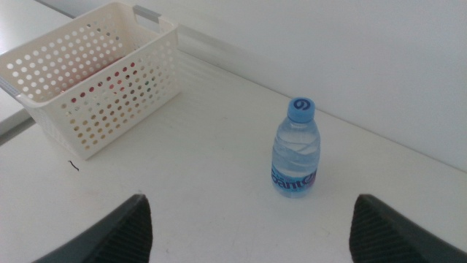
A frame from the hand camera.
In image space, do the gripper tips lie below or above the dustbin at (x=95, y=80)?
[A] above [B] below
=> [B]
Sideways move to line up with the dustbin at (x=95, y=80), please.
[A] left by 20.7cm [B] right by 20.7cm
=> [A]
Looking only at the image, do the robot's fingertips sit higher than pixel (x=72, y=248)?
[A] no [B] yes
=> [B]
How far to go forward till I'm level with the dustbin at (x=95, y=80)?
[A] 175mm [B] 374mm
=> [B]
